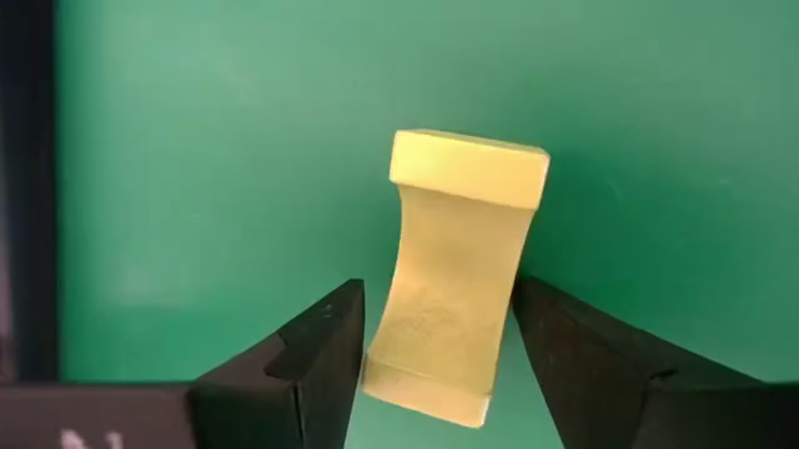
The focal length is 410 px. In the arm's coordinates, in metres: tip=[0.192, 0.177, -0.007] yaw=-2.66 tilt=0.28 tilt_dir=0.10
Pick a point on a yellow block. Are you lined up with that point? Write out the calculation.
Yellow block: pixel (452, 277)
Spot straight below the gripper: (440, 298)
Gap right in the picture ≈ 0.006 m
Gap up in the picture ≈ 0.013 m
Picture right, in the arm's axes = (cos(yaw), sin(yaw)) = (cos(-2.66), sin(-2.66)) = (-0.886, -0.463)
Picture up, in the arm's axes = (-sin(yaw), cos(yaw)) = (0.463, -0.886)
Move = gap right × picture right + gap up × picture up = 0.006 × (-0.886, -0.463) + 0.013 × (0.463, -0.886) = (0.001, -0.014) m
Target = tip + move = (0.192, 0.177) + (0.001, -0.014) = (0.193, 0.163) m
Length of the move = √(0.001² + (-0.014)²) = 0.014 m
Lined up (within 0.02 m)? 0.014 < 0.02, so yes
